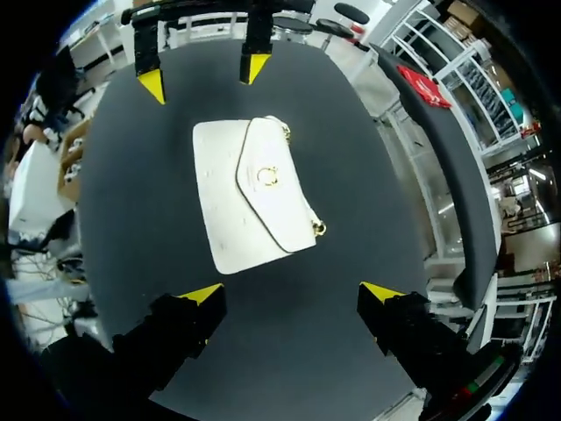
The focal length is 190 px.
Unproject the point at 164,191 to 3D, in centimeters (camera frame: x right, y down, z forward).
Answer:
(-19.4, -4.0, 23.6)

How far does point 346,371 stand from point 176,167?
475 mm

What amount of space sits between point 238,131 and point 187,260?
0.19 m

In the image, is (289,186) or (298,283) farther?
(298,283)

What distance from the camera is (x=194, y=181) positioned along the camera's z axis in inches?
9.97

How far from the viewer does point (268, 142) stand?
9.30 inches

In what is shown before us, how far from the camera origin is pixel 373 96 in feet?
5.47

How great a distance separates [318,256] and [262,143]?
18.8cm

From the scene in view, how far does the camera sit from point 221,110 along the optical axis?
289mm

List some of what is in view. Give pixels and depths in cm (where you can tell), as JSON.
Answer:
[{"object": "short gold chain", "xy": [317, 228]}, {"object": "bag", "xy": [254, 193], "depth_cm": 21.3}]

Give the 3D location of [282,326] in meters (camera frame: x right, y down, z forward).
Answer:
(-0.012, 0.165, 0.248)

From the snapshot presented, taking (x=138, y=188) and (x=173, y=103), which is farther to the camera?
(x=173, y=103)

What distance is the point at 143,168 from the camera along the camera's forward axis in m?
0.23

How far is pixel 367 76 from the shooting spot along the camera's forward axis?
5.823ft

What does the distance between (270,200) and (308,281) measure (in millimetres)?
140

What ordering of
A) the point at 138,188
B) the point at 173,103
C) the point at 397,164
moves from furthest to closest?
the point at 397,164 > the point at 173,103 > the point at 138,188

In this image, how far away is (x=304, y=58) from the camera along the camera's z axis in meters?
0.40

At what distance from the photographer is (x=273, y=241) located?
0.706ft
